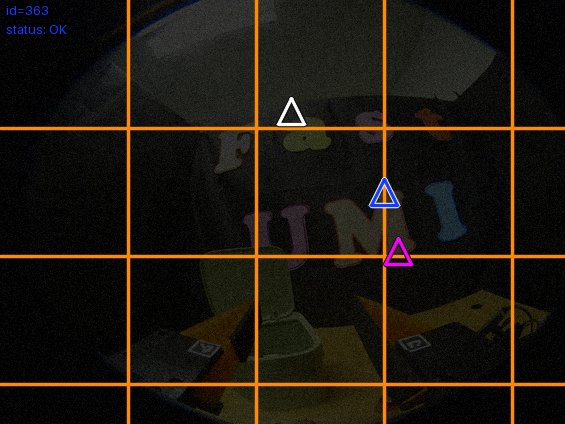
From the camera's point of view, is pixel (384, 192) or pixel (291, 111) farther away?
Pixel (291, 111)
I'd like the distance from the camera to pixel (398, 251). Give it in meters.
0.60 m
